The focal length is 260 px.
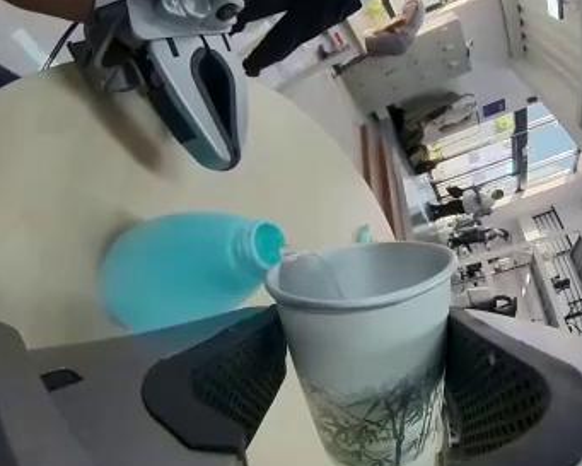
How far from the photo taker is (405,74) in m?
3.130

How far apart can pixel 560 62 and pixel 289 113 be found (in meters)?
3.881

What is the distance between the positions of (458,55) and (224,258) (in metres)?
4.223

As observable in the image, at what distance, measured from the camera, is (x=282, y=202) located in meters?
0.349

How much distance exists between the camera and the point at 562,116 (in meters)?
1.799

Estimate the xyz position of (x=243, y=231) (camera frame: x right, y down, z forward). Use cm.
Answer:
(-2.4, -0.1, 13.1)

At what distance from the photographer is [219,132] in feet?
0.602

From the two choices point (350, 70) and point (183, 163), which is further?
point (350, 70)

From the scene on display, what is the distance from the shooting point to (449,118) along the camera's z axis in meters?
3.582

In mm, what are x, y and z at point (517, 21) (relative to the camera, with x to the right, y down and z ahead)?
(3143, -3026, 1969)

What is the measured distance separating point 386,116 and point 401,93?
677 mm

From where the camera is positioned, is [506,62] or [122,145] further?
[506,62]

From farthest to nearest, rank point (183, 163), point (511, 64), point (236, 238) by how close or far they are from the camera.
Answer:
point (511, 64) → point (183, 163) → point (236, 238)

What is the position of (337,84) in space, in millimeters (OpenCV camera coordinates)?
(593, -2155, 3322)

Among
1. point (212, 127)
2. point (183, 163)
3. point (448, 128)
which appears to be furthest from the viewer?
point (448, 128)

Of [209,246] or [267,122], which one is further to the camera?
[267,122]

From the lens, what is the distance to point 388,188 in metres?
3.066

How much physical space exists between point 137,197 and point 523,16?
4673 mm

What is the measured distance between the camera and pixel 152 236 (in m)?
0.165

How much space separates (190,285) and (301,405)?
21.6 centimetres

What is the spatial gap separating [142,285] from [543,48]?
14.638 feet

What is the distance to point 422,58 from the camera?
9.291 ft

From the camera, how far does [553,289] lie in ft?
4.233
